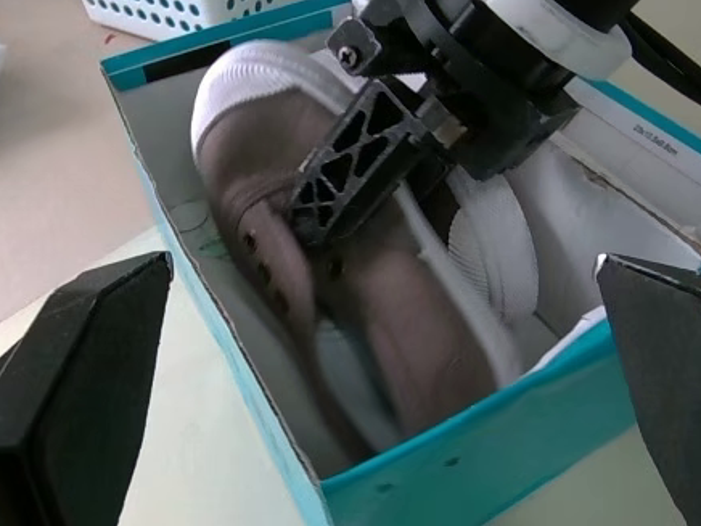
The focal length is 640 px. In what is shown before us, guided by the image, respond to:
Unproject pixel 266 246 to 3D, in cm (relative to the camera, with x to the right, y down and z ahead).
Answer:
(-2.9, -0.6, 22.1)

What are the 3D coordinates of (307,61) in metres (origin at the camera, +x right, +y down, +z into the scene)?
(-0.015, -0.069, 0.216)

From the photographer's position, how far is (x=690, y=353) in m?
0.079

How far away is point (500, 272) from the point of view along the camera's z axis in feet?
0.691

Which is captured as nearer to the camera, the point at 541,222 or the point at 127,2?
the point at 541,222

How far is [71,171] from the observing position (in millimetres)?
372

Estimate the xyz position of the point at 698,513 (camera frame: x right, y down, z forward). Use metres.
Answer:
(0.043, 0.031, 0.079)

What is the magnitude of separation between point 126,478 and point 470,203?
0.150m

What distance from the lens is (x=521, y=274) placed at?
0.214 m

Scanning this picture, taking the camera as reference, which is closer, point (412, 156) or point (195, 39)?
point (412, 156)

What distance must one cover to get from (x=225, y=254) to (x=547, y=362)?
0.149 m

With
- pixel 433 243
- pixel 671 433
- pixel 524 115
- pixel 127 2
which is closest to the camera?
pixel 671 433

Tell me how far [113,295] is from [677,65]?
0.175 meters

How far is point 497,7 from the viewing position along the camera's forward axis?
5.54 inches

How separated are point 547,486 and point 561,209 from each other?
0.308ft

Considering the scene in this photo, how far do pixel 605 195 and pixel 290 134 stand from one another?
0.105 m

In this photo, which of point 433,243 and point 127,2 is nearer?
point 433,243

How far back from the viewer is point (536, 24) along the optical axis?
0.461 feet

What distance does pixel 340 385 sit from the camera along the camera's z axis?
0.213 metres

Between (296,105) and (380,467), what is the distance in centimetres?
13.5

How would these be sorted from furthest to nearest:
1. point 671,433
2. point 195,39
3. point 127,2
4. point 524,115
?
point 127,2, point 195,39, point 524,115, point 671,433

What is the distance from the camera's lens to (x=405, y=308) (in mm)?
200

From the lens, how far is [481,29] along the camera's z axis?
151 mm
